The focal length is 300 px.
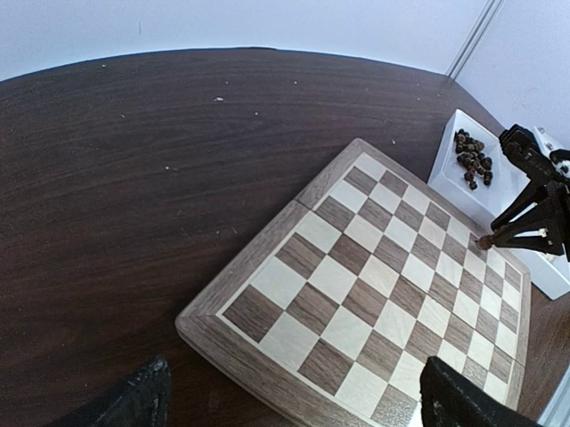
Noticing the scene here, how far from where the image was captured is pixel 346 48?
1.962 ft

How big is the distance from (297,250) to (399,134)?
0.987ft

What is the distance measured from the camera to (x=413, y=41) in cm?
64.2

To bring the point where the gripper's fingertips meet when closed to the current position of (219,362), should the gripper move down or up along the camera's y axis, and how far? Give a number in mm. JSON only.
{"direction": "down", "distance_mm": 33}

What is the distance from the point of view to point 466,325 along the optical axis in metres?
0.228

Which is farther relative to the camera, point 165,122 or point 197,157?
point 165,122

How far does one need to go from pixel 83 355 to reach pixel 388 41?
80.2 cm

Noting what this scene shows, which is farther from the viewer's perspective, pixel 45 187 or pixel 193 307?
pixel 45 187

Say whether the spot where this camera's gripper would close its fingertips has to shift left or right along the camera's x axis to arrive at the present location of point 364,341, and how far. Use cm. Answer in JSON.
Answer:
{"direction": "right", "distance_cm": 5.0}

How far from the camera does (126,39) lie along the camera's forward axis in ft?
1.282

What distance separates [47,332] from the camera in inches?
6.26

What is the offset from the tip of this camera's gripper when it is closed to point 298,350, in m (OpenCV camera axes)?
(0.002, 0.031, 0.093)

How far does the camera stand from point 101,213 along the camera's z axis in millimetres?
228

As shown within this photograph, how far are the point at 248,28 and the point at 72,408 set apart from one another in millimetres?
601

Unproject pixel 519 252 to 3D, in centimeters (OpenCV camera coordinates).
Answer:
(29.3, 3.8, 31.2)

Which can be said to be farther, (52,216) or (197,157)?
(197,157)

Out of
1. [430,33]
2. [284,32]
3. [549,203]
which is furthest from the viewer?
[430,33]

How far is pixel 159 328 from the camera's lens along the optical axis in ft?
0.625

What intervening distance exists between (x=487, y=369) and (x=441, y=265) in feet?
0.359

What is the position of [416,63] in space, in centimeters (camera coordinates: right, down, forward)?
(34.4, -44.6, 71.1)

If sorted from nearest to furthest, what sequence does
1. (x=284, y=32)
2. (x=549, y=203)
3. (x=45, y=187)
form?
(x=549, y=203) → (x=45, y=187) → (x=284, y=32)

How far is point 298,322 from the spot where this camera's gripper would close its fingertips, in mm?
105

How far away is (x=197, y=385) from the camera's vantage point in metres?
0.175

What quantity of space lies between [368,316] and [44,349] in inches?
9.58

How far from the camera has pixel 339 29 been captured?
21.71 inches

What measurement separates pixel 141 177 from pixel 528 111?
92.3cm

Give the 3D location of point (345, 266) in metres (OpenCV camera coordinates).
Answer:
(0.041, 0.034, 0.233)
